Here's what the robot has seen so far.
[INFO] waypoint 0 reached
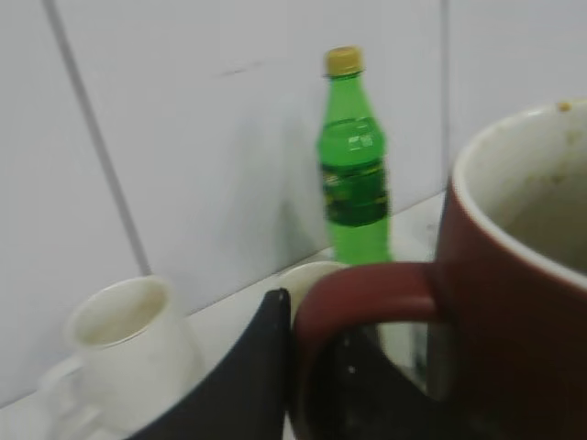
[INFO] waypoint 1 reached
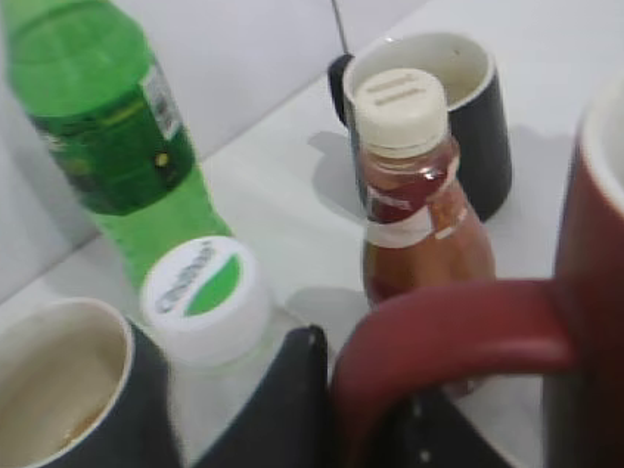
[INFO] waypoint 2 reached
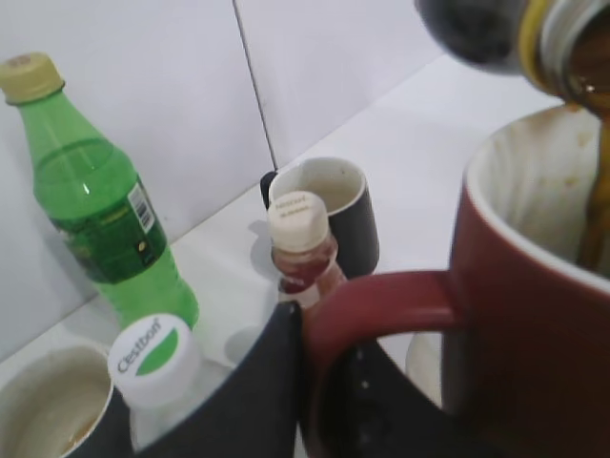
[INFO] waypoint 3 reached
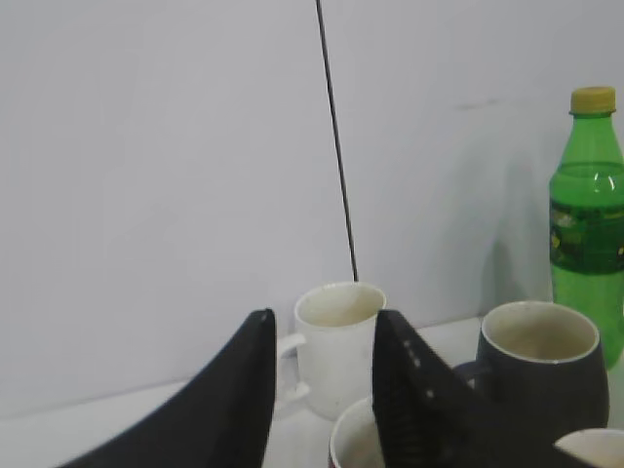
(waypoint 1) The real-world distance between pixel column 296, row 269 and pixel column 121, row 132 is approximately 14 centimetres.
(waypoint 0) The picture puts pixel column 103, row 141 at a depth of 38 centimetres.
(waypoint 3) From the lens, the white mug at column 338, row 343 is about 38 centimetres away.
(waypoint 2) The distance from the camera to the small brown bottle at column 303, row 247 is 24 centimetres.
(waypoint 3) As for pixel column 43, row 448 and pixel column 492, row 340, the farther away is pixel column 43, row 448.
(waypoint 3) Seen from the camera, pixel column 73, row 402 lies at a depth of 48 centimetres.
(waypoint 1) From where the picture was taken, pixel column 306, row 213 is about 44 centimetres away.
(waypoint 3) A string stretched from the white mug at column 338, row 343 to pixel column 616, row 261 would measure 23 centimetres.
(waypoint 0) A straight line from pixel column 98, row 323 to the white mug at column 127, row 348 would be 7 centimetres long.
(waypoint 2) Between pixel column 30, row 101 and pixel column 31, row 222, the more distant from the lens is pixel column 31, row 222.
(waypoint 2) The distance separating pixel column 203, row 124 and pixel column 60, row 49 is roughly 14 centimetres.
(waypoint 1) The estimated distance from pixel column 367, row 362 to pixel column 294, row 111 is 45 centimetres.
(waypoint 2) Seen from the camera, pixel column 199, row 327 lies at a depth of 39 centimetres.
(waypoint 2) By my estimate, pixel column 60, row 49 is 35 centimetres from the camera.
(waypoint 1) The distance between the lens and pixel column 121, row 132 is 31 centimetres.
